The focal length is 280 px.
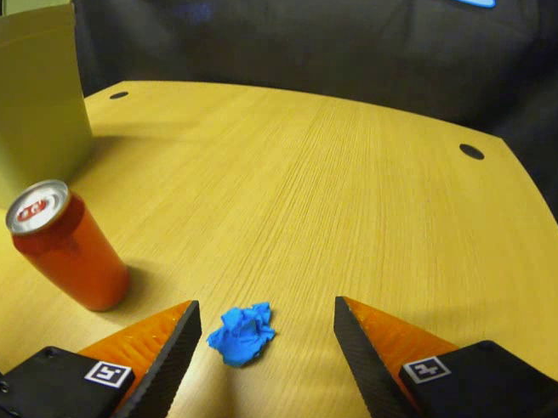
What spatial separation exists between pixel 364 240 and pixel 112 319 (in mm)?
248

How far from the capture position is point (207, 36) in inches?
23.85

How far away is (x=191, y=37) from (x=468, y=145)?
0.760m

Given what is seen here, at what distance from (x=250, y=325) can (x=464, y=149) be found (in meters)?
0.541

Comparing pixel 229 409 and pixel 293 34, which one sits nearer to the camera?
pixel 229 409

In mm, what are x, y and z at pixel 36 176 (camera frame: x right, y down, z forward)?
(-301, -47, 248)

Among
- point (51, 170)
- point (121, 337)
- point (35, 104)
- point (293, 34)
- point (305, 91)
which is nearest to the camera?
point (121, 337)

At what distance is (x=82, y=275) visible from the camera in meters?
0.153

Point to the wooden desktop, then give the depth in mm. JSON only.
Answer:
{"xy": [336, 189], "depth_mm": 334}

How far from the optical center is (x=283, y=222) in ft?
0.937

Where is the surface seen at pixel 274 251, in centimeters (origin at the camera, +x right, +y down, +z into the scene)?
(-0.4, 4.3, 25.5)

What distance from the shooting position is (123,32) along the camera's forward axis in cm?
58.9

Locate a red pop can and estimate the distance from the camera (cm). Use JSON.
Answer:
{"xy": [68, 245], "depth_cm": 13.7}

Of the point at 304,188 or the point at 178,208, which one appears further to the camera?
the point at 304,188

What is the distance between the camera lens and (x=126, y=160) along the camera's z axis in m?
0.366

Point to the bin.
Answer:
(13, 101)

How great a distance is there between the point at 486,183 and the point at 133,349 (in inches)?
20.13

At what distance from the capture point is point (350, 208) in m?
0.308

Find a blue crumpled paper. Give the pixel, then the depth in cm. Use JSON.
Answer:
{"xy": [242, 332], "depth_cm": 17.8}

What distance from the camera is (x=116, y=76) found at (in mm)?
706

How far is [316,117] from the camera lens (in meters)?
0.519
